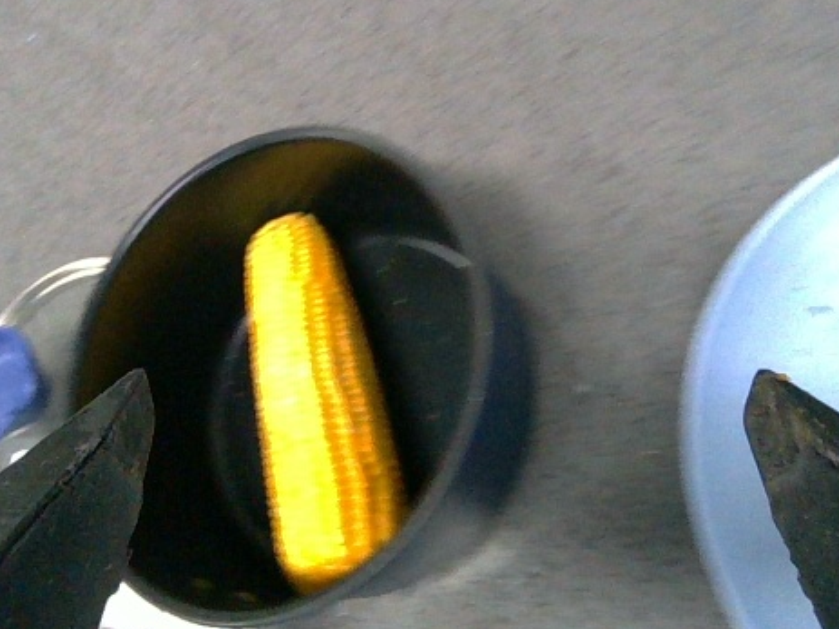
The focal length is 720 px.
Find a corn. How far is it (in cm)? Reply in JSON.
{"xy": [334, 490], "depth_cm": 24.5}
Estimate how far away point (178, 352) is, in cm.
32.1
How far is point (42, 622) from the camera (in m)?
0.07
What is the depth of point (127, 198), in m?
0.44
